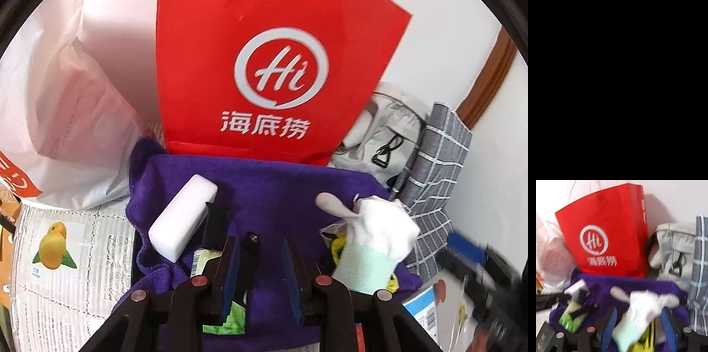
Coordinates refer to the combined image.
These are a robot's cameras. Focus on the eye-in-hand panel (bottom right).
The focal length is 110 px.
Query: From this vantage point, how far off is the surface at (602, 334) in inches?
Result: 2.6 inches
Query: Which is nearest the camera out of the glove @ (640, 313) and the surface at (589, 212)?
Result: The glove @ (640, 313)
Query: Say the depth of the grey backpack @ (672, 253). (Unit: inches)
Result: 9.3 inches
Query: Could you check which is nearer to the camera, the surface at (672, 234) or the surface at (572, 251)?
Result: The surface at (672, 234)
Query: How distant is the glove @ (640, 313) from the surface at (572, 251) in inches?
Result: 10.9 inches
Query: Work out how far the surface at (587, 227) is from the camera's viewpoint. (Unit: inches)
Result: 9.8 inches
